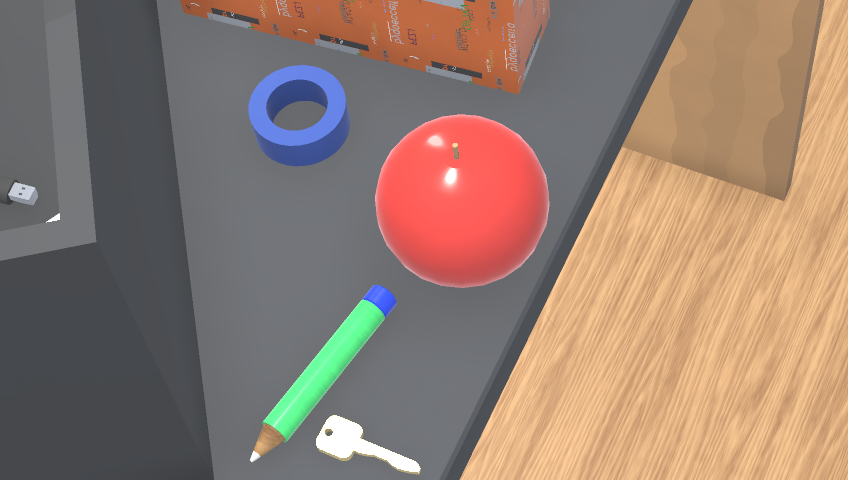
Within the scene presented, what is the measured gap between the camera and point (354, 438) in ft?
2.614

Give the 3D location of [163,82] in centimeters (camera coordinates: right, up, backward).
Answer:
(-13.7, 8.3, -90.3)

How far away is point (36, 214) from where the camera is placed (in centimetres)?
87.7

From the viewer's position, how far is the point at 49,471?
0.756m

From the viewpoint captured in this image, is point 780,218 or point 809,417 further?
point 780,218

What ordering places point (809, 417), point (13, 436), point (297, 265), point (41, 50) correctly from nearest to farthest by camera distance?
point (13, 436), point (297, 265), point (41, 50), point (809, 417)

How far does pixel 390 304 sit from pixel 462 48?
0.143 m

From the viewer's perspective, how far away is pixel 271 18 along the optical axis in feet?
2.994

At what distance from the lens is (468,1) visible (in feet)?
2.749

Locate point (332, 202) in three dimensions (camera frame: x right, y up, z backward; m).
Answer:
(-0.046, 0.019, -0.869)

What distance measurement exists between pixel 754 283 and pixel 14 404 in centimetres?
102.8

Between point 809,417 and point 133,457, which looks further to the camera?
point 809,417

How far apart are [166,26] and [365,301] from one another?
8.55 inches

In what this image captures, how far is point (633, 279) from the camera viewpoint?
1.622m

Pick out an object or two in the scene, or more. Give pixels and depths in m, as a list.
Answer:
- key [354,443]: 0.796 m

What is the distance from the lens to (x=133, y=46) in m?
0.811

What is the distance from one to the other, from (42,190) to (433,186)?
8.92 inches

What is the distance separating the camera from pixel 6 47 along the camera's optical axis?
36.78 inches
